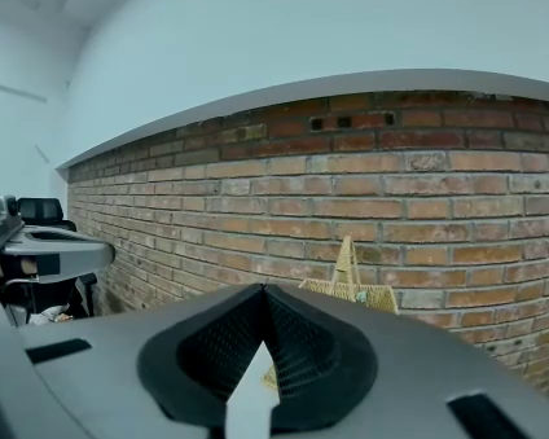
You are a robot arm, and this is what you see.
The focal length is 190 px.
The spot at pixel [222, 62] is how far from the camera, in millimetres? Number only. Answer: 435
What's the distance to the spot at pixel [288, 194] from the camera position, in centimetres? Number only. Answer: 55.0
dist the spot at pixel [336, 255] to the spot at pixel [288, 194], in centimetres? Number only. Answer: 21.1
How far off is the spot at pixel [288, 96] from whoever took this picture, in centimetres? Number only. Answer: 44.4
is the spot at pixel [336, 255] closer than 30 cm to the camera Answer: no
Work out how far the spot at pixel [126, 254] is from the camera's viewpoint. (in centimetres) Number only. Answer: 88.4
